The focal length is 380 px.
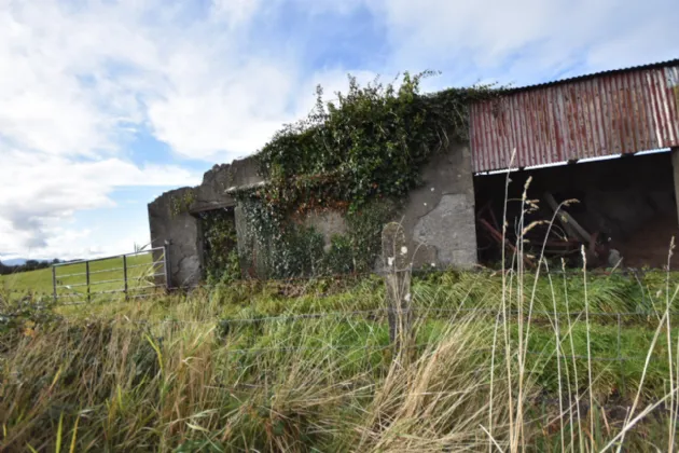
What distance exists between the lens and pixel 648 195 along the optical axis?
10062 millimetres

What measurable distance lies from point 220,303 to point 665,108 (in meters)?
8.80

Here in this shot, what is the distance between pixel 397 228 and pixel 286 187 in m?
6.13

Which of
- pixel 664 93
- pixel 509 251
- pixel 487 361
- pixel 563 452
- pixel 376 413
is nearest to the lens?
pixel 563 452

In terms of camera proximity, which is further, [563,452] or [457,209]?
[457,209]

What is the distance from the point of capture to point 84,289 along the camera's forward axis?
424 inches

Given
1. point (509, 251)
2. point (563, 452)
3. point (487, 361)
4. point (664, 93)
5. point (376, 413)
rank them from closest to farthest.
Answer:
point (563, 452) → point (376, 413) → point (487, 361) → point (664, 93) → point (509, 251)

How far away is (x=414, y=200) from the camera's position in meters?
7.95

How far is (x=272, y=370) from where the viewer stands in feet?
8.35

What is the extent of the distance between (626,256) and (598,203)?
1.56 meters

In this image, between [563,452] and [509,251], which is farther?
[509,251]

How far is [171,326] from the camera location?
2922 millimetres

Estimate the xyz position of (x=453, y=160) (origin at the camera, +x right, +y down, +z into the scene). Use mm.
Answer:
(2328, -1357, 7867)

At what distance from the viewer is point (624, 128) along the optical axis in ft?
23.6

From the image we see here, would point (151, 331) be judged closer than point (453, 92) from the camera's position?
Yes

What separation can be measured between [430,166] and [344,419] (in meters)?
6.60

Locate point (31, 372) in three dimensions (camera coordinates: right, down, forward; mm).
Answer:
(-1488, 706, 1858)

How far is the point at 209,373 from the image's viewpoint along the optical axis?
2059 mm

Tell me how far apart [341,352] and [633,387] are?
88.2 inches

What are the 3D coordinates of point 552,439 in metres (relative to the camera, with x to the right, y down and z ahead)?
(1.15, 1.15, 2.07)

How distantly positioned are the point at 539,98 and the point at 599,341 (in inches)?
220

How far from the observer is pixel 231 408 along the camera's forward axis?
1.96 meters

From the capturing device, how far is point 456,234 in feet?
25.3
